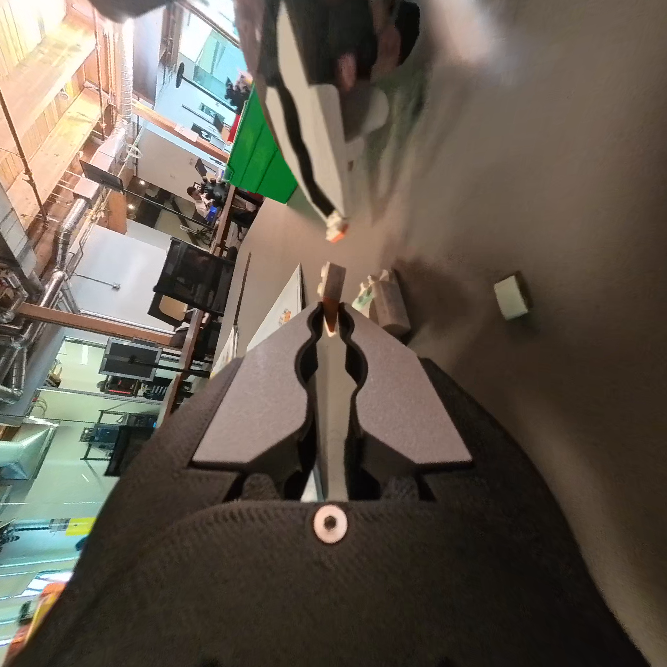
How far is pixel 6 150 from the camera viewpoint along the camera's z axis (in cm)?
335.4

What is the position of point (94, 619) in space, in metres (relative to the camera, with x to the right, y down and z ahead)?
(-0.034, 0.041, 0.040)

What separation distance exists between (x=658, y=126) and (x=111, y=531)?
0.586ft

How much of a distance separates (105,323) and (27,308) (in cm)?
86.9

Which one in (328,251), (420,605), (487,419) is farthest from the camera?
(328,251)

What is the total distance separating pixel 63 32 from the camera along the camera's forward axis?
4107mm

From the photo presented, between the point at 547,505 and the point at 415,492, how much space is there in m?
0.027

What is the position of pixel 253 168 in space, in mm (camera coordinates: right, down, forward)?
(-117, -241, 410)

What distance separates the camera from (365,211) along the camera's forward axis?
234 millimetres

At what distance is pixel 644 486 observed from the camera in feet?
0.230

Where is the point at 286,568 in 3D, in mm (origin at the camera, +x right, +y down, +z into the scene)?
(-8, 38, 45)

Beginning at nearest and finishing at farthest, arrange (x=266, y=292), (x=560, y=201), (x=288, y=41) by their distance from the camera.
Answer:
(x=560, y=201)
(x=288, y=41)
(x=266, y=292)

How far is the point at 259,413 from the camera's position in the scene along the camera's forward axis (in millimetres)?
76

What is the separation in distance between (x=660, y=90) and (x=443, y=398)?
12.1cm

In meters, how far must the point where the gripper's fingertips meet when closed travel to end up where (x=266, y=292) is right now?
0.304

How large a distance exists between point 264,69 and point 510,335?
0.219 metres

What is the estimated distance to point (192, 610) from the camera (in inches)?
1.60

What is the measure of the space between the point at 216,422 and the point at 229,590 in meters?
0.037

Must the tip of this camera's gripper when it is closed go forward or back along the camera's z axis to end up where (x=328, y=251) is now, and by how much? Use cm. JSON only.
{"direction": "forward", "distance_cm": 12.1}

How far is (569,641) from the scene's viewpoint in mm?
38

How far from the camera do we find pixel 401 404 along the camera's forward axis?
0.259 feet

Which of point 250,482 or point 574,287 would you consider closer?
point 250,482

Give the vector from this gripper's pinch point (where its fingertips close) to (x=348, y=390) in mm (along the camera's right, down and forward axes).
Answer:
(10, 53, 34)

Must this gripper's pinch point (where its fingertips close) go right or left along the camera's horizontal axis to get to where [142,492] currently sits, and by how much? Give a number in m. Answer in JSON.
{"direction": "left", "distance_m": 0.040}

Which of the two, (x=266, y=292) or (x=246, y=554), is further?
(x=266, y=292)

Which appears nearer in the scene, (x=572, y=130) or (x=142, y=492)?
(x=142, y=492)

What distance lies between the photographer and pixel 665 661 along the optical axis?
61mm
